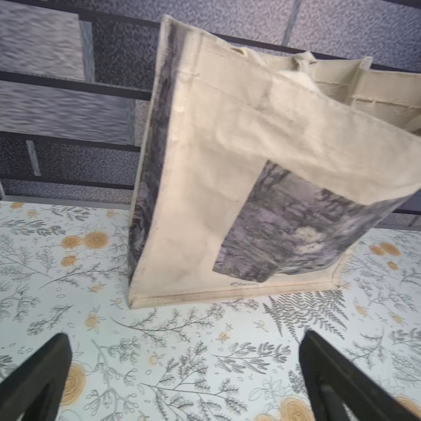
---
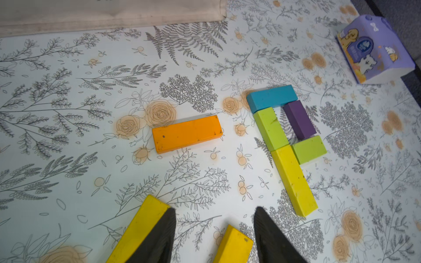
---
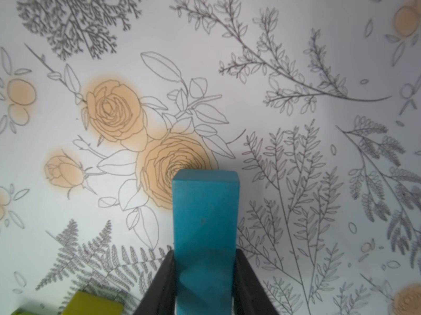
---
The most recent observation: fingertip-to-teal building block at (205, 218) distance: 0.032 metres.
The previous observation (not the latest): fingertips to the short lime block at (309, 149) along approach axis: 0.132 metres.
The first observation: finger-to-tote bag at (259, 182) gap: 0.147 metres.
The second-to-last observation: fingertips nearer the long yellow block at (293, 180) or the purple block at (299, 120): The long yellow block.
